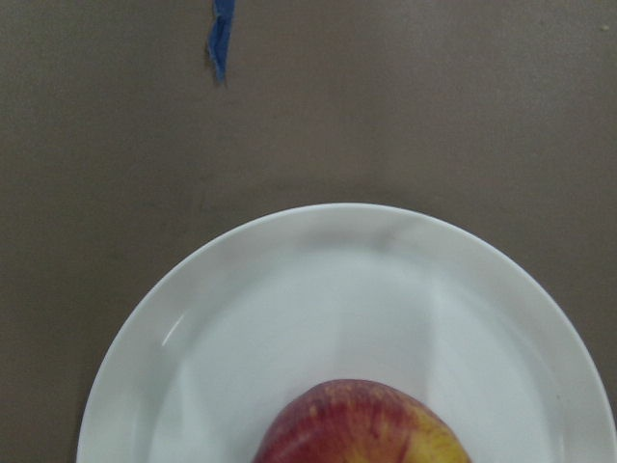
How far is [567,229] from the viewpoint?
0.18 metres

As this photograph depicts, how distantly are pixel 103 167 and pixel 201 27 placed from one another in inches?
2.82

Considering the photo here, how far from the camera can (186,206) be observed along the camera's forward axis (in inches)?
7.16

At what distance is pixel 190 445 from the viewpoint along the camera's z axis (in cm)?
16.9

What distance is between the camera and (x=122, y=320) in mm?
178

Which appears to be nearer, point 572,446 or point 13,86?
point 572,446

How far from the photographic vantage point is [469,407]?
0.557 ft

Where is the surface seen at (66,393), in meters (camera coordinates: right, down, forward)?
(-0.095, 0.062, 0.175)

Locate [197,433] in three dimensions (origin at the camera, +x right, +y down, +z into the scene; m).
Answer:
(-0.042, 0.075, 0.169)

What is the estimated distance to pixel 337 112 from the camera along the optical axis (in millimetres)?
185

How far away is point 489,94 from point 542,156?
1.33 inches

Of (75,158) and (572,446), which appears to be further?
(75,158)

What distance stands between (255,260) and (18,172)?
0.11 metres

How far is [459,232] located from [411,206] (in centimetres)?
2.6

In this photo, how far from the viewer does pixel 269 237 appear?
16.4 centimetres

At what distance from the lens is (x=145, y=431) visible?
167 millimetres

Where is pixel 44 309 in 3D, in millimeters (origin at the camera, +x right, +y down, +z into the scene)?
(-105, 30, 178)

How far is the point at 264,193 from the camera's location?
182 millimetres

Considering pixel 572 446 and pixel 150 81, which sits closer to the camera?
pixel 572 446

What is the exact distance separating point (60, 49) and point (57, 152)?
0.146ft

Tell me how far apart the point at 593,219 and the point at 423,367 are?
3.61 inches
